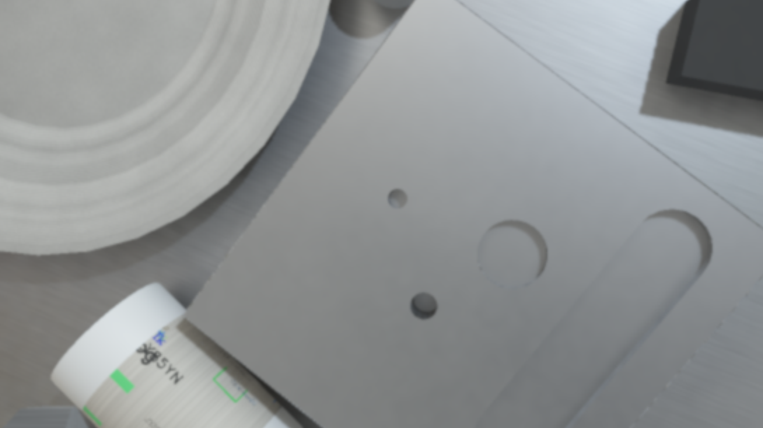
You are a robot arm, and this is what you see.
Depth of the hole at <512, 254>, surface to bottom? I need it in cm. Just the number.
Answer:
0.4
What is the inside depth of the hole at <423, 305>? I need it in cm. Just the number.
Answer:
1.3
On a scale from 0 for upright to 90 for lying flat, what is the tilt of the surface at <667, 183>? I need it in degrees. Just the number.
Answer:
90
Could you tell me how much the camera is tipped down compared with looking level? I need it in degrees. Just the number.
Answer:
83
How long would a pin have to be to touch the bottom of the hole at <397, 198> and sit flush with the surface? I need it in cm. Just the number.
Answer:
0.5
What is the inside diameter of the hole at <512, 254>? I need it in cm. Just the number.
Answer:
2.1
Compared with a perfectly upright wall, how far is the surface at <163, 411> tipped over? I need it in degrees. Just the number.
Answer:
75
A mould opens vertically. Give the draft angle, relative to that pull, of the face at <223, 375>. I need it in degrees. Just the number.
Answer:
19
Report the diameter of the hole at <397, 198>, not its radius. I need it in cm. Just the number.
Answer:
0.6
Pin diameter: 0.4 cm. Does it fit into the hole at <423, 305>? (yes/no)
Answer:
Yes
